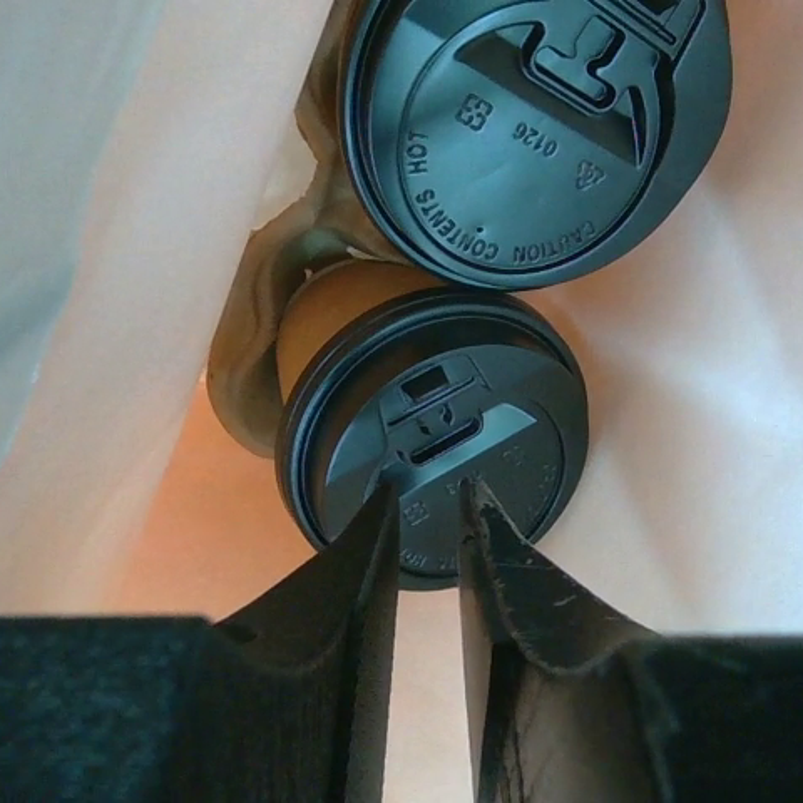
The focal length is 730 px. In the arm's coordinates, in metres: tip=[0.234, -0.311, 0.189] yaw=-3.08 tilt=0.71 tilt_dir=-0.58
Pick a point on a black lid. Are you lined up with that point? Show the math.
Black lid: at (537, 109)
Where the gripper would land if it went straight down: (548, 397)
Offset right in the image ≈ -0.006 m
Offset up in the image ≈ 0.071 m
Image right, in the arm's axes = (cos(yaw), sin(yaw)) = (cos(-3.08), sin(-3.08)) = (-0.998, -0.062)
Image up, in the arm's axes = (-sin(yaw), cos(yaw)) = (0.062, -0.998)
Move = offset right × image right + offset up × image up = -0.006 × (-0.998, -0.062) + 0.071 × (0.062, -0.998) = (0.010, -0.070) m
Goal = tip + move = (0.234, -0.311) + (0.010, -0.070) = (0.244, -0.381) m
Length of the move = √(0.010² + (-0.070)²) = 0.071 m
Lined up (within 0.02 m)? 0.071 ≥ 0.02, so no
